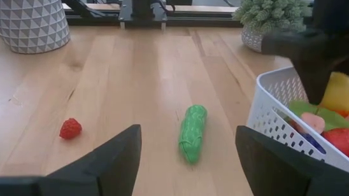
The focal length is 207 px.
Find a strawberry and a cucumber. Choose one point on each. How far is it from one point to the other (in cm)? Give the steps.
Strawberry: at (71, 128), depth: about 26.1 cm
Cucumber: at (192, 132), depth: about 25.6 cm
Gap in the image plane: about 15.4 cm
Depth gap = 26.1 - 25.6 = 0.5 cm
Total distance = sqrt(gap in the image plane^2 + depth gap^2) = sqrt(15.4^2 + 0.5^2) = 15.4 cm
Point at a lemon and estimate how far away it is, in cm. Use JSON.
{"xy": [339, 92], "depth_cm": 23.8}
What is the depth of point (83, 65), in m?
0.401
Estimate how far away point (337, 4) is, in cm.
20.5
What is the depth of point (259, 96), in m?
0.236
